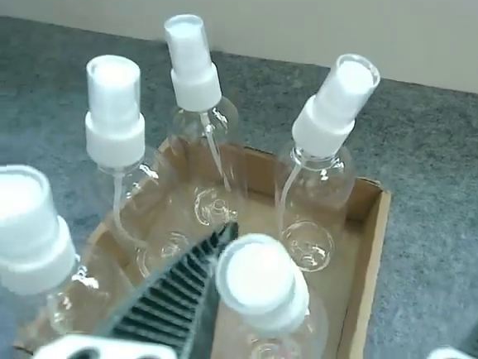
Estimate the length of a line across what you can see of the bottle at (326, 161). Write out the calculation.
True size ≈ 3.6 cm
Edges: (281, 151), (353, 168)
Size in the image = √((353 − 281)² + (168 − 151)²) = 74 px
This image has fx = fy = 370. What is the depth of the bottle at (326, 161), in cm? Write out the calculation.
Distance = focal length × true size ÷ size in the image = 370 × 3.6 ÷ 74 = 18.0 cm
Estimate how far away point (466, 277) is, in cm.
23.6
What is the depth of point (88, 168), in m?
0.292
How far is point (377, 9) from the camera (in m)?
0.325
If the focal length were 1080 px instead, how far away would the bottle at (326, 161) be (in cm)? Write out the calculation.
Distance = focal length × true size ÷ size in the image = 1080 × 3.6 ÷ 74 = 52.5 cm
